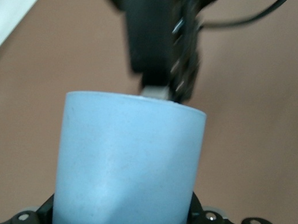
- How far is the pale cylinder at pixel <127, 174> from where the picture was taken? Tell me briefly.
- The camera is 9.9 centimetres from the pale cylinder at pixel <127, 174>.
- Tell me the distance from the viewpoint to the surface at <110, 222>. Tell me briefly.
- About 9.9 centimetres.
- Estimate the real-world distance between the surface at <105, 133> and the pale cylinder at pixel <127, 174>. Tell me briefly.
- They're about 2.1 centimetres apart.
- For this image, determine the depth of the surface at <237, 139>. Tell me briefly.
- Looks like 50.9 centimetres.
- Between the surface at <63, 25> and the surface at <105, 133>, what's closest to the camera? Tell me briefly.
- Should be the surface at <105, 133>.
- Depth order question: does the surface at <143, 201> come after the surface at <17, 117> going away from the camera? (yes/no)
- no
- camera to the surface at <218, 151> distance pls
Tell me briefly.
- Looks like 50.5 centimetres.
